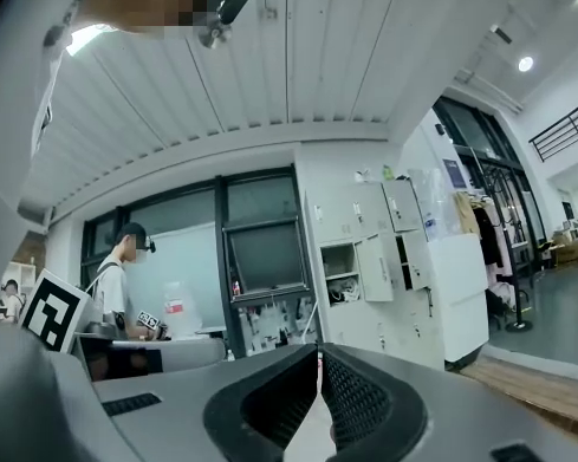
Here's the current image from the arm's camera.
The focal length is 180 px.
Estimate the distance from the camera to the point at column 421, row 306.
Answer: 1.01 m
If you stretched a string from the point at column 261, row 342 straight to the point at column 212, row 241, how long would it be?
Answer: 1.32 m
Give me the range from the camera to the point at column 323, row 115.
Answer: 1.90 m
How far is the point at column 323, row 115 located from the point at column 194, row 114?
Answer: 1.37 m
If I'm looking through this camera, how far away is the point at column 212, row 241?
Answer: 2.05 m
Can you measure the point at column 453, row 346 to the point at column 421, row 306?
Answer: 0.45 m
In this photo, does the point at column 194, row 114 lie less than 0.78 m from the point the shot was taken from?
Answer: no
